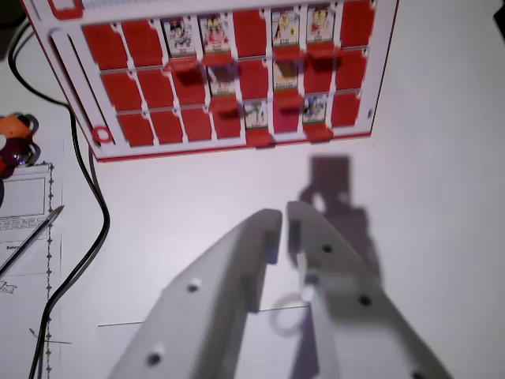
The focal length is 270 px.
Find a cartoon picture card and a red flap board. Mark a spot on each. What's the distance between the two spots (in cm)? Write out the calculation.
Cartoon picture card: at (285, 20), depth ≈ 23.5 cm
Red flap board: at (104, 39), depth ≈ 23.2 cm
Gap across the image ≈ 15.4 cm
Depth gap = 23.5 − 23.2 = 0.3 cm
Straight-line distance = √(gap across the image² + depth gap²) = √(15.4² + 0.3²) = 15.4 cm
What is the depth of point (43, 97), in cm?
32.5
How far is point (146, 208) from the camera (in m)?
0.30
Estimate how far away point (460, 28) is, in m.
0.34
